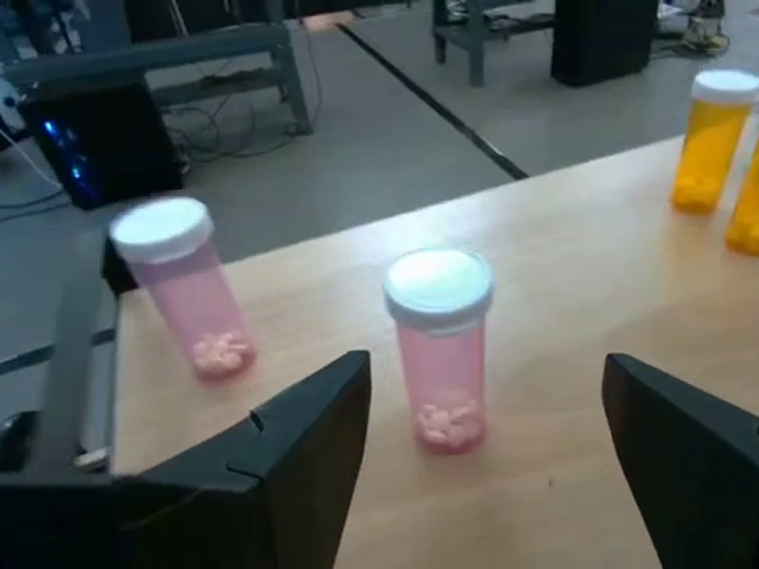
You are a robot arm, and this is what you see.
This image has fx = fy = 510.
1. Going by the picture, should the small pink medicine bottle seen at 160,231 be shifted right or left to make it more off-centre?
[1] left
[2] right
[1]
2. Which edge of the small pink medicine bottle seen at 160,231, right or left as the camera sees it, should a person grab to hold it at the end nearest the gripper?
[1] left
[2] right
[2]
